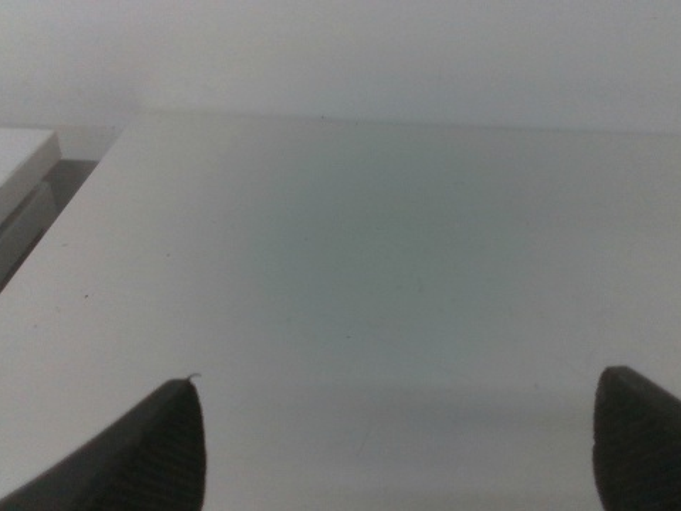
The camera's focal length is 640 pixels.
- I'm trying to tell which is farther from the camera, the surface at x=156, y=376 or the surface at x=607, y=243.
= surface at x=607, y=243
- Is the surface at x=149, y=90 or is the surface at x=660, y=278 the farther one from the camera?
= surface at x=149, y=90
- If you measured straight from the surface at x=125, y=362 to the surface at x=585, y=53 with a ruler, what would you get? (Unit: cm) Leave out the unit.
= 45.9
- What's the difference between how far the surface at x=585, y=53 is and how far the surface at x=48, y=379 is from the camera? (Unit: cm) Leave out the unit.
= 22.6
